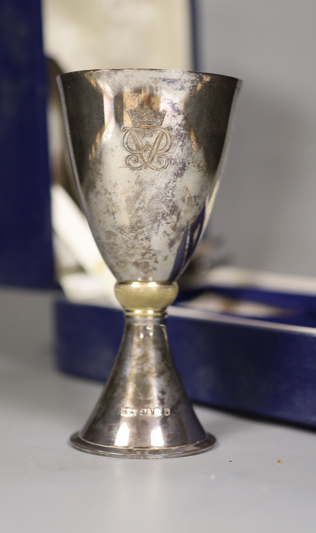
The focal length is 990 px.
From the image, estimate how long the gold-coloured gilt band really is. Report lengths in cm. 2.1 centimeters
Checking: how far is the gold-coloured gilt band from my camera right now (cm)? 35.5 centimeters
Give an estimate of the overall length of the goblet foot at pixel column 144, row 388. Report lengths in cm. 6.2 centimeters
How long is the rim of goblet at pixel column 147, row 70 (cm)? 6.1 centimeters
